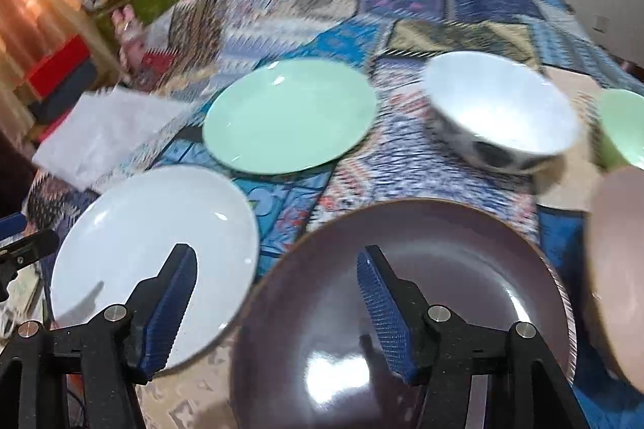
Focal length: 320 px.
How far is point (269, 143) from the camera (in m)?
0.306
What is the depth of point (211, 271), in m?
0.219
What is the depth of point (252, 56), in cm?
57.4
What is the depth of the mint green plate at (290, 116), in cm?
33.3
